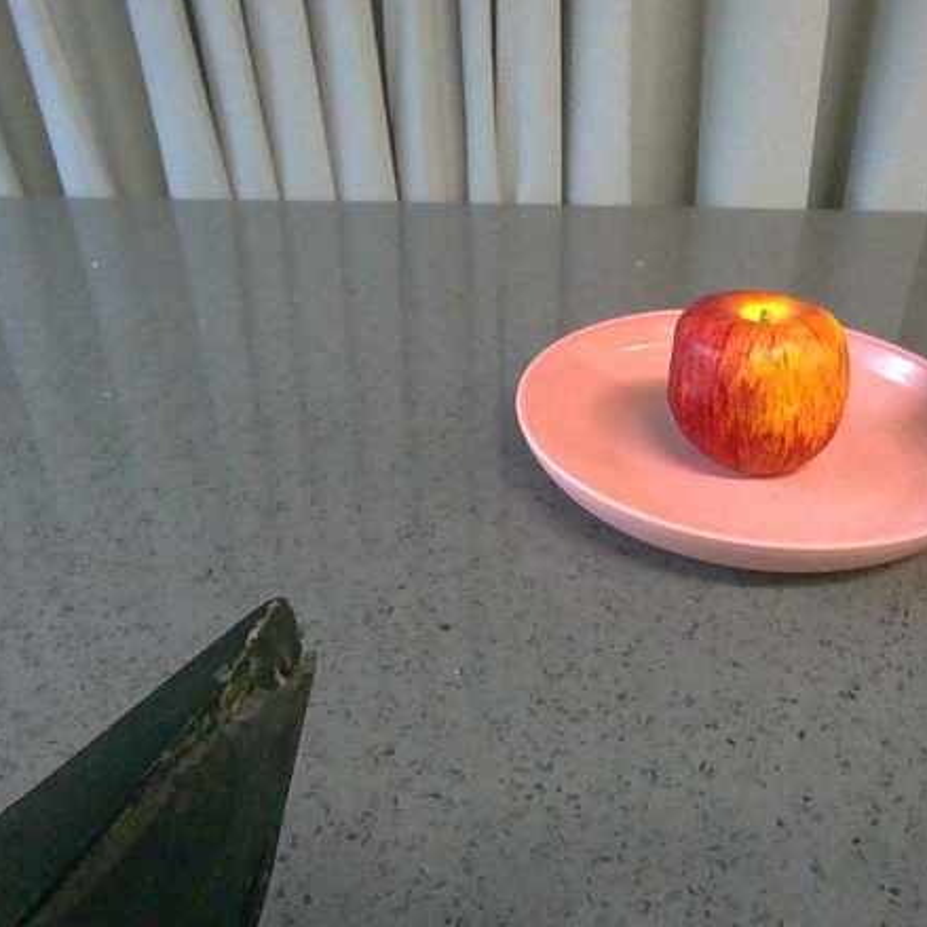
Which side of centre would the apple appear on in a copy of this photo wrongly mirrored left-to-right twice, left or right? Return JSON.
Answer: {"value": "right"}
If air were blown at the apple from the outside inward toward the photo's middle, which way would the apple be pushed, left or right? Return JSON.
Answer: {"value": "left"}
